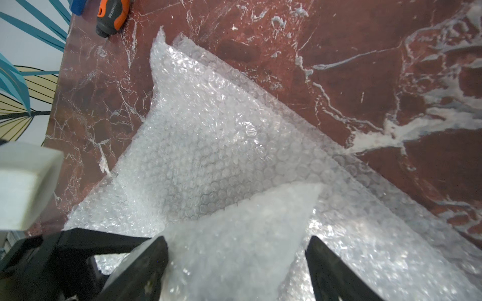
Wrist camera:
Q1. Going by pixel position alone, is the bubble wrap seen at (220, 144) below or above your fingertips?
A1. Above

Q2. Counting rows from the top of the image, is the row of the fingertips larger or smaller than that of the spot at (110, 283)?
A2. Smaller

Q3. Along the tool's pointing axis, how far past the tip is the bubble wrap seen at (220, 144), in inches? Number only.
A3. 3.9

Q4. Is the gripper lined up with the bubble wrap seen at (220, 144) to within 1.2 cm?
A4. No

